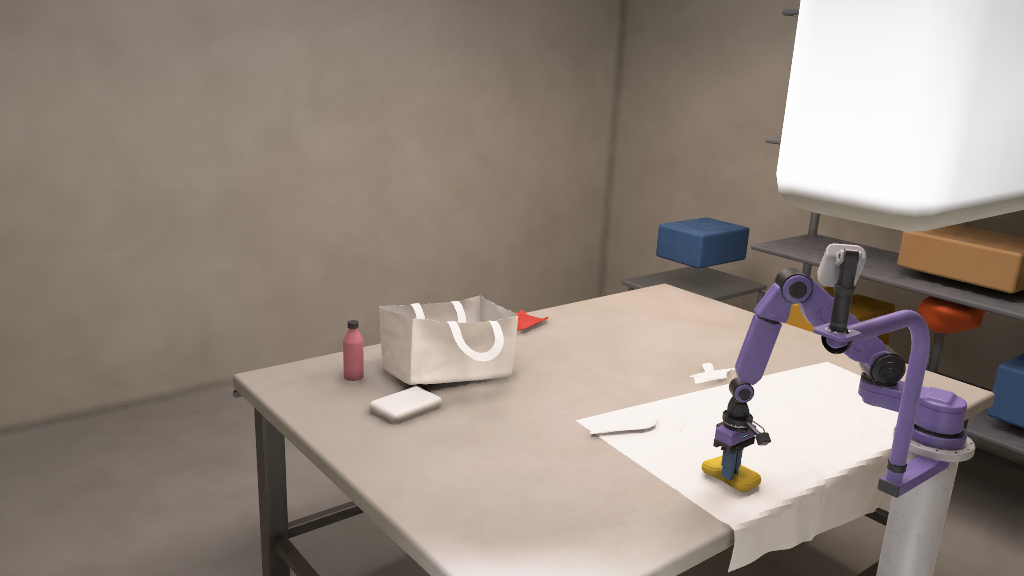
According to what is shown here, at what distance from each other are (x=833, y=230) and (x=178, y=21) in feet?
11.292

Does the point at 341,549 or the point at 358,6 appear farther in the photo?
the point at 358,6

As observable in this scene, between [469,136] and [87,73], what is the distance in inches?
81.23

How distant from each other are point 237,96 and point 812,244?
9.376 feet

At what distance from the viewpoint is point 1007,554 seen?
3119 mm

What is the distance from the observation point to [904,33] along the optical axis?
0.659 ft

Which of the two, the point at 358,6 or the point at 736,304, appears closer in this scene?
the point at 358,6

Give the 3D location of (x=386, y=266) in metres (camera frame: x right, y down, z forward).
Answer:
(-0.727, -0.125, 4.724)

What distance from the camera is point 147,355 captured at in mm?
4001

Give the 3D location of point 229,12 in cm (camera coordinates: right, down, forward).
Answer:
(-132.5, -129.2, 382.7)

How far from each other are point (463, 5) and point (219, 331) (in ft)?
7.316

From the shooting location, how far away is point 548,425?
2.233 m

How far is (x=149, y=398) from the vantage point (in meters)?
4.062

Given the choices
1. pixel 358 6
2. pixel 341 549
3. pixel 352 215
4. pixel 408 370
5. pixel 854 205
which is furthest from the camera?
pixel 352 215

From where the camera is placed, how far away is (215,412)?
3961 mm

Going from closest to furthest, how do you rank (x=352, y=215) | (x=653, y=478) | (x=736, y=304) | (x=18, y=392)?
1. (x=653, y=478)
2. (x=18, y=392)
3. (x=352, y=215)
4. (x=736, y=304)

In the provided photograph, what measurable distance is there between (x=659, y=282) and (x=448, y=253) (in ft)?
4.357

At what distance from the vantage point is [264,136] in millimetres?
4082

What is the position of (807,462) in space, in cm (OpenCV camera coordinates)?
(76.0, 44.9, 209.8)

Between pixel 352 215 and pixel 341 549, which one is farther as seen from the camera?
pixel 352 215

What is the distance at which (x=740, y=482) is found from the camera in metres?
1.922

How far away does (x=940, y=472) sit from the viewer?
180.2 centimetres

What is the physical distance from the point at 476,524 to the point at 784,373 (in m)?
1.350
